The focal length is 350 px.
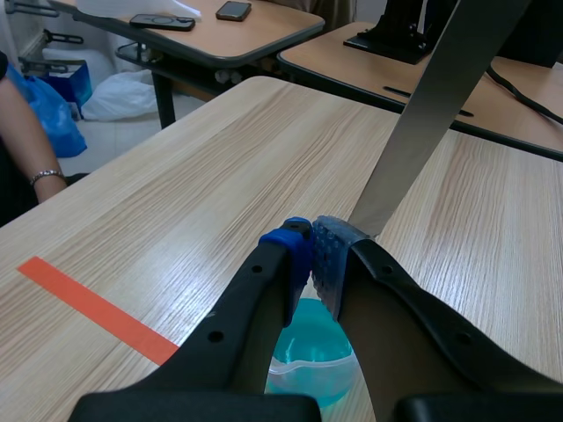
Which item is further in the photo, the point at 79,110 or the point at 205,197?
the point at 79,110

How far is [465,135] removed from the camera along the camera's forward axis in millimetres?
579

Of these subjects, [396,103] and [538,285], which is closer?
[538,285]

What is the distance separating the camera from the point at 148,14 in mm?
934

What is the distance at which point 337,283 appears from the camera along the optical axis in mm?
103

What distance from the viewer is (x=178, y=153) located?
1.591 feet

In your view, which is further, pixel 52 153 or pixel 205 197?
pixel 52 153

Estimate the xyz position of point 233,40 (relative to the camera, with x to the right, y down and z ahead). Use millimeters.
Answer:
(-128, -449, 862)

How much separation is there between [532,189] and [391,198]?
0.445 m

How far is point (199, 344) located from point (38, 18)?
2.887 metres

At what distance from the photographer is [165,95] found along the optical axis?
4.855 ft

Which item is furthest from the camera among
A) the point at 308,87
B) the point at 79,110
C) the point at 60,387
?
the point at 79,110

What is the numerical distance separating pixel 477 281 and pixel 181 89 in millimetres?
1466

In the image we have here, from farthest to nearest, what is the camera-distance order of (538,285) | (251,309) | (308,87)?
(308,87), (538,285), (251,309)

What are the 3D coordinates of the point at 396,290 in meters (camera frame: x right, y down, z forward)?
(0.026, 0.017, 0.080)

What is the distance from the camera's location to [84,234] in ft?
1.206

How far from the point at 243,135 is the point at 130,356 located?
1.156ft

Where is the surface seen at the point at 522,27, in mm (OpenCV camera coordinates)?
(590, -473, 845)

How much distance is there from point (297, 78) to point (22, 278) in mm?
623

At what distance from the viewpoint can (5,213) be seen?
1.641 ft

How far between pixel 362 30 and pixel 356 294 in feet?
3.449

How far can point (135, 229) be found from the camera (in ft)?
1.238

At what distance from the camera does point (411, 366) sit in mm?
74
